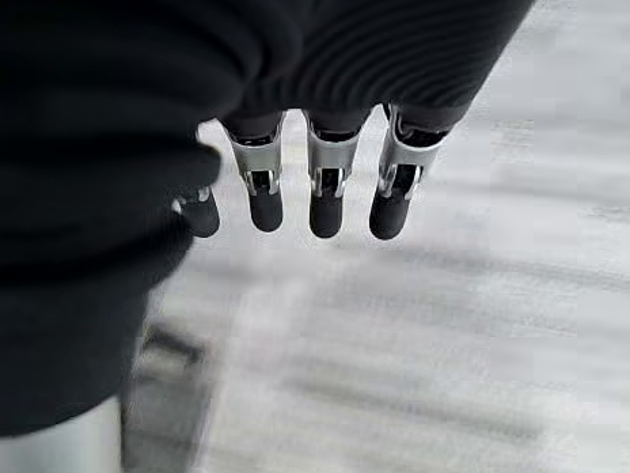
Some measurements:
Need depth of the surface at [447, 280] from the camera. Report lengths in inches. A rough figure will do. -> 23
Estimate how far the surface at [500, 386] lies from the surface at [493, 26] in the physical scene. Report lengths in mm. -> 542
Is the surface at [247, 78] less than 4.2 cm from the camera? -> No
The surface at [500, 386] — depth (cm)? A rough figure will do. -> 53
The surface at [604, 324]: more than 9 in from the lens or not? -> Yes
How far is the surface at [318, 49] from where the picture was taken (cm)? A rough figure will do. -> 8
